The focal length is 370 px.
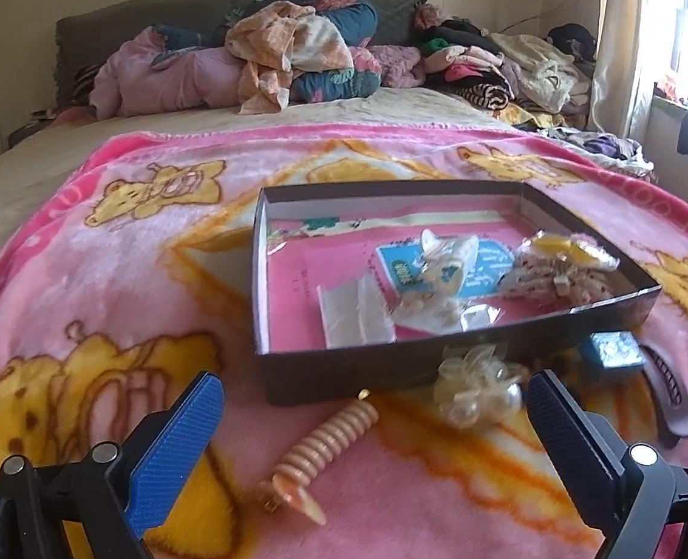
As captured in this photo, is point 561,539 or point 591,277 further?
point 591,277

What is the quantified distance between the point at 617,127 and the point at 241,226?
1.906 meters

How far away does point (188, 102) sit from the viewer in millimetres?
1104

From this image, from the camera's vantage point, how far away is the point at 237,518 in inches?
5.52

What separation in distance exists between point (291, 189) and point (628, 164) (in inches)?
55.58

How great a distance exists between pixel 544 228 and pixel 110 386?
0.422 meters

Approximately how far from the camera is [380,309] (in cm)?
22.7

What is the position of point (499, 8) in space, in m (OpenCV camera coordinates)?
(1.021, -1.855, 1.890)

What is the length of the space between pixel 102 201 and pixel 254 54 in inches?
32.98

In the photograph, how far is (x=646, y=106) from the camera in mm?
1279

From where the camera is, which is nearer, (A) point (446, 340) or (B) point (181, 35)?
(A) point (446, 340)

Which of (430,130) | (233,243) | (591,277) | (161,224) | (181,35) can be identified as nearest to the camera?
(591,277)

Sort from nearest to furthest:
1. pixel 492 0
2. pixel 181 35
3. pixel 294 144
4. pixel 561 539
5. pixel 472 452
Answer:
pixel 561 539, pixel 472 452, pixel 294 144, pixel 181 35, pixel 492 0

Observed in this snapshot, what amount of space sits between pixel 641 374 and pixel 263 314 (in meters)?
0.266

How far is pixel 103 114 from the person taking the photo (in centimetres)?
118.6

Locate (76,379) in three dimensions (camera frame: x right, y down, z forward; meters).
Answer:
(-0.170, 0.063, 0.185)

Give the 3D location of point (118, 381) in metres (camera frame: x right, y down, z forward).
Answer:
(-0.138, 0.062, 0.192)

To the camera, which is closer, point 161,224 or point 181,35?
point 161,224

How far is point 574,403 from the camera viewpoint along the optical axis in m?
0.081

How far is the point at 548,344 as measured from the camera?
20.9cm

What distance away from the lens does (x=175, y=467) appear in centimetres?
7.7

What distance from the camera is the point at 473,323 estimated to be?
0.225 m

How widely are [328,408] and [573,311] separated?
15.6 centimetres
